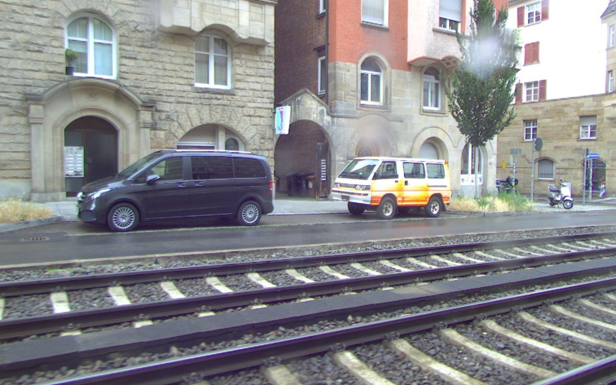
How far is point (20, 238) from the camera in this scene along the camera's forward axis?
880 cm

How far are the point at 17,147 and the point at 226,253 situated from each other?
9267mm

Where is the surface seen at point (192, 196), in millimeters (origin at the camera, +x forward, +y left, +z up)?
(10955, 2812, -88)

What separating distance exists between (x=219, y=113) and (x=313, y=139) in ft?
17.6

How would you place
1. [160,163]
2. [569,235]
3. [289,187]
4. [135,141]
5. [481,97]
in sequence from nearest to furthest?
[160,163]
[569,235]
[135,141]
[481,97]
[289,187]

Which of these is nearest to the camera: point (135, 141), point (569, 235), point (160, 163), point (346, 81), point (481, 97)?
point (160, 163)

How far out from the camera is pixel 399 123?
21.3 meters

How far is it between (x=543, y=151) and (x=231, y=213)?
1403 inches

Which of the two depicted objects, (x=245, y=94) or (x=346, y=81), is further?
(x=346, y=81)

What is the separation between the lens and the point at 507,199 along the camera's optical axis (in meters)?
18.9

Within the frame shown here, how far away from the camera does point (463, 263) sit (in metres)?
7.45

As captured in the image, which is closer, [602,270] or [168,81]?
[602,270]

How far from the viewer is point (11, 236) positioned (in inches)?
381

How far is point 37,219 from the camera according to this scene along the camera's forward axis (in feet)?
34.5

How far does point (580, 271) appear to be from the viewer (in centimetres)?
760

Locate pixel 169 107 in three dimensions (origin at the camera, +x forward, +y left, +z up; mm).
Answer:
(15365, 4741, 2813)

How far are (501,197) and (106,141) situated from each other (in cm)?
1512

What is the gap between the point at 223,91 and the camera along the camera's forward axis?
16.4 metres

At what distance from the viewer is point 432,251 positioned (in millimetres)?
8988

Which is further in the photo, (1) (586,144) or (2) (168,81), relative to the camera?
(1) (586,144)

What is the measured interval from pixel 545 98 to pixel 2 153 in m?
39.7

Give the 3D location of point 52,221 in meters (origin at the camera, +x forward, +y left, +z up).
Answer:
(10.83, 6.21, -0.67)

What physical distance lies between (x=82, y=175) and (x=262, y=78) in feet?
23.8
